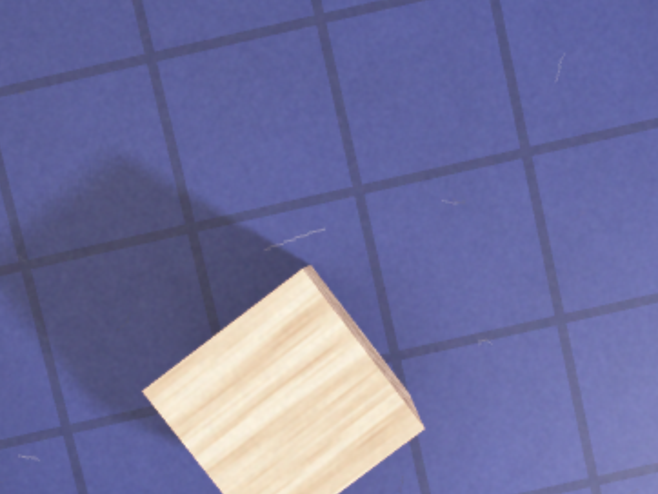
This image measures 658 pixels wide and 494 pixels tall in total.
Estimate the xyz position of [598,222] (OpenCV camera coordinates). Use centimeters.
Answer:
(8.6, -0.8, 26.3)

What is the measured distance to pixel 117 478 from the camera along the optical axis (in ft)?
0.873

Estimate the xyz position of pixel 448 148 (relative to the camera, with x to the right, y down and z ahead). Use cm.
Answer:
(3.8, -3.1, 26.4)

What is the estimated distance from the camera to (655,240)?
0.862 ft

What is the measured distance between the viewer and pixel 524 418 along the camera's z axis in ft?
0.865

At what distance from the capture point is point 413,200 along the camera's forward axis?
0.264m

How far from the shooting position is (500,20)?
26.4 centimetres

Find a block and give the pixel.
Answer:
(286,405)

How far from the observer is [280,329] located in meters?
0.213

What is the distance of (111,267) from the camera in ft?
0.874

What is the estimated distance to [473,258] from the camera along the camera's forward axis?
264mm
